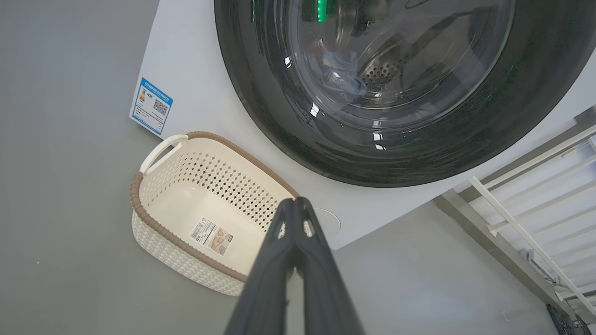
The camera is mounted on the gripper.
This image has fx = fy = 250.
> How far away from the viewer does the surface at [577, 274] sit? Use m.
1.415 m or so.
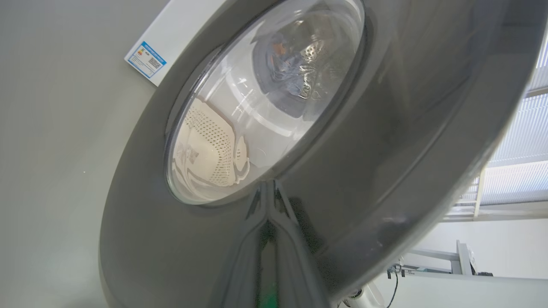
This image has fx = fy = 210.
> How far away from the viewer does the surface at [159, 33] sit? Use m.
0.498 m or so.
